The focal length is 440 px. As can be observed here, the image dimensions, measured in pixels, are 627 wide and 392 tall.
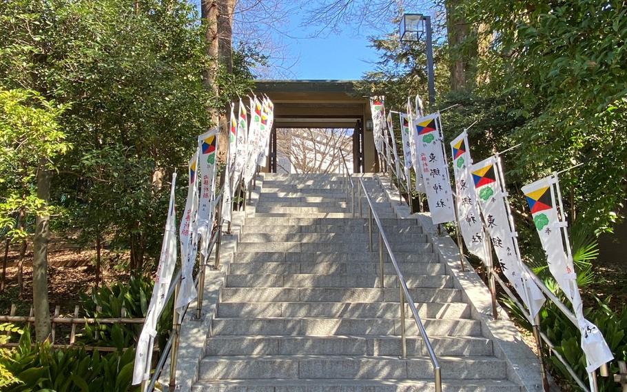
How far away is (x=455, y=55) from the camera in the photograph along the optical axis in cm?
559

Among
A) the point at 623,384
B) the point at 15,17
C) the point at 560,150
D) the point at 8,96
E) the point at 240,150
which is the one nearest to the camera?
the point at 623,384

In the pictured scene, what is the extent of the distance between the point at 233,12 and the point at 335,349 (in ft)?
29.1

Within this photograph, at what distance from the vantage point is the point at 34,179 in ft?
19.3

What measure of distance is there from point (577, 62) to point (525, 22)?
3.67 ft

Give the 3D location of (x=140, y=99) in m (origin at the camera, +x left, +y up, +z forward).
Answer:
(2.23, 1.25, 5.73)

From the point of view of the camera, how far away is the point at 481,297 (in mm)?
5035

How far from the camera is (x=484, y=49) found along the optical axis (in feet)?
21.5

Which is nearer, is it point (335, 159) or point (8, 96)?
point (8, 96)

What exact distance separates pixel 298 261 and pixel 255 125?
132 inches

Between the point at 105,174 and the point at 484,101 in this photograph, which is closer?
the point at 105,174

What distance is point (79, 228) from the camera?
21.6 feet

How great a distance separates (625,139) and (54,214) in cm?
693

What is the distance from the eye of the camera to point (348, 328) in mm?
4715

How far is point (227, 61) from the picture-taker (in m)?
10.1

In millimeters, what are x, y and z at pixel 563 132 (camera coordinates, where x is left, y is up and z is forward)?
(-2746, 691, 4871)

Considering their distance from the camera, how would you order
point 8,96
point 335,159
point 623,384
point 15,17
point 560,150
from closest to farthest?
1. point 623,384
2. point 8,96
3. point 15,17
4. point 560,150
5. point 335,159

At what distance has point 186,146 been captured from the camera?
6.47 metres

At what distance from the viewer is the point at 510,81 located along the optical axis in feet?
14.7

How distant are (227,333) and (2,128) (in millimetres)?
2827

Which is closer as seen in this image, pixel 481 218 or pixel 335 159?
pixel 481 218

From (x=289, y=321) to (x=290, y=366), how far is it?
2.12 feet

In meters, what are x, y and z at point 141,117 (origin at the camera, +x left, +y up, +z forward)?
(2.25, 1.03, 5.83)
